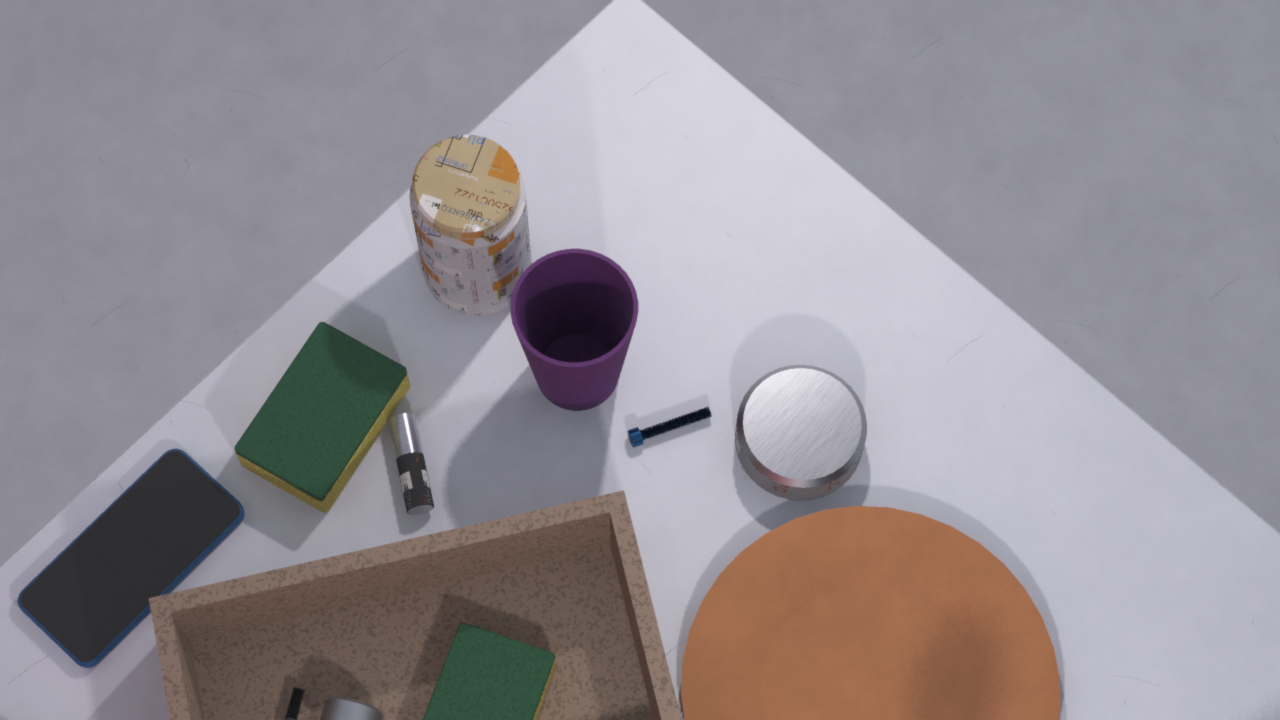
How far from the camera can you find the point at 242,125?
240.4 cm

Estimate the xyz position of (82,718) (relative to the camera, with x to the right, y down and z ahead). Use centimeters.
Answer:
(-35.3, 22.7, 156.2)

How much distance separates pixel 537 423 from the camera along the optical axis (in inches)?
64.38

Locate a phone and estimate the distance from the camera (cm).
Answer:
(130, 557), 159.2 cm

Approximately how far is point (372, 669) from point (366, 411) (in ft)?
0.548

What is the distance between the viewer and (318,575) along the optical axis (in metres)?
1.519

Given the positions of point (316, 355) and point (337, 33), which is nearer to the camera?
point (316, 355)

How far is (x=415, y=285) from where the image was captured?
65.77 inches

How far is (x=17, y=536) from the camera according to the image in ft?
7.387

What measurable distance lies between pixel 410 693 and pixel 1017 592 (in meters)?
0.393

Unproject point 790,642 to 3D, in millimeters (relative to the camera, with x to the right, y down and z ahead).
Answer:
(96, 181, 1578)

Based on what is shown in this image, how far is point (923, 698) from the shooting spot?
5.137 ft

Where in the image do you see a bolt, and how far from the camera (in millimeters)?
(666, 426), 1625 millimeters

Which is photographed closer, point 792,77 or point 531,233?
point 531,233

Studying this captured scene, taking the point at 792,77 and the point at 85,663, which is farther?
the point at 792,77

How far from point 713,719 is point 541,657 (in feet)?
0.378

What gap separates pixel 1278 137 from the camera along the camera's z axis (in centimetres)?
240.6

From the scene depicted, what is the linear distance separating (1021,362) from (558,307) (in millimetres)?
314

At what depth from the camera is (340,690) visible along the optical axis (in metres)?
1.566
